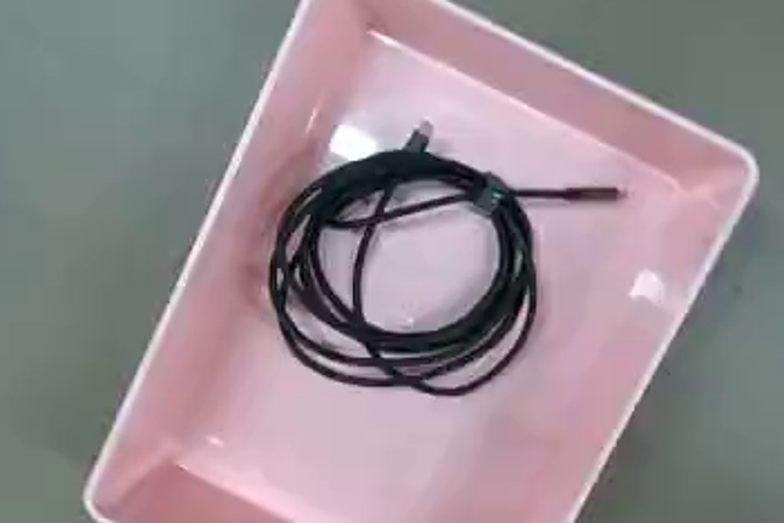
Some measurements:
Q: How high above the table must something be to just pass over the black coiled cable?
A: 1.8 cm
